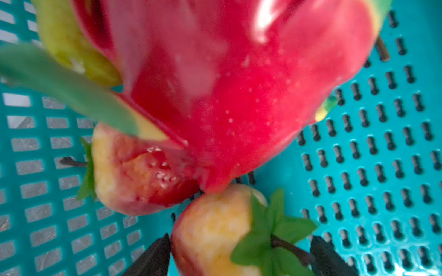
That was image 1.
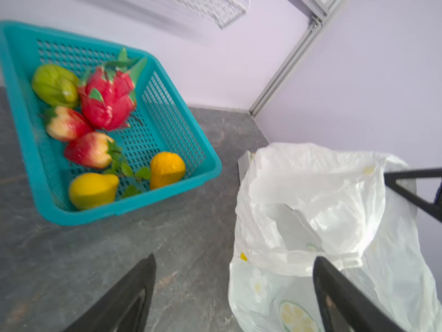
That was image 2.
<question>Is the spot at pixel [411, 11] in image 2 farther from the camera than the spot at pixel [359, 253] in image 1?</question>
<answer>Yes</answer>
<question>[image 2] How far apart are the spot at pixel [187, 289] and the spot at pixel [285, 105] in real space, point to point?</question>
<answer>68.5 centimetres</answer>
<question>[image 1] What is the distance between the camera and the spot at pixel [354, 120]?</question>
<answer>10.2 centimetres</answer>
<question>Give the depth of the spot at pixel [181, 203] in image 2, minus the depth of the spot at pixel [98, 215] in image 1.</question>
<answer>29.3 centimetres</answer>
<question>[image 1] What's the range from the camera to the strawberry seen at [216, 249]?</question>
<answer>7.4 centimetres</answer>
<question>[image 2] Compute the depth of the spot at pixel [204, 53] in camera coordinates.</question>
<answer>53.0 centimetres</answer>
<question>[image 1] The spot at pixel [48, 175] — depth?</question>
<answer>9.9 centimetres</answer>
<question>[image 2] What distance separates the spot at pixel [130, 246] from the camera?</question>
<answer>31.5 centimetres</answer>
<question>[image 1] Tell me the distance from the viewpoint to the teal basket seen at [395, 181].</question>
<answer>9.5 centimetres</answer>
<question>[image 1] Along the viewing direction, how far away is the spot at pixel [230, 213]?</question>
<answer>7.9 centimetres</answer>
